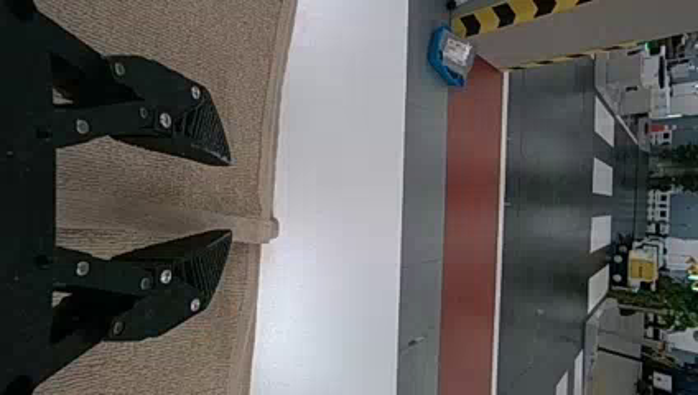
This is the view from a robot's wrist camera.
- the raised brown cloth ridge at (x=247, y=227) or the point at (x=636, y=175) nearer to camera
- The raised brown cloth ridge at (x=247, y=227)
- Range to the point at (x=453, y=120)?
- Around 7.1 feet
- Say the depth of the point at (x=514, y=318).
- Around 10.1 feet
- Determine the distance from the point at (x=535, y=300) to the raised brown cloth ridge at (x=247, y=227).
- Around 12.9 feet
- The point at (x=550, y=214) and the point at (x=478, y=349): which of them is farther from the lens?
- The point at (x=550, y=214)
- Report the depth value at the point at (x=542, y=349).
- Around 12.4 feet
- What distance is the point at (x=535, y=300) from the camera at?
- Around 11.6 feet
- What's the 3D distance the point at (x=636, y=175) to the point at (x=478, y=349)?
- Around 33.7 feet
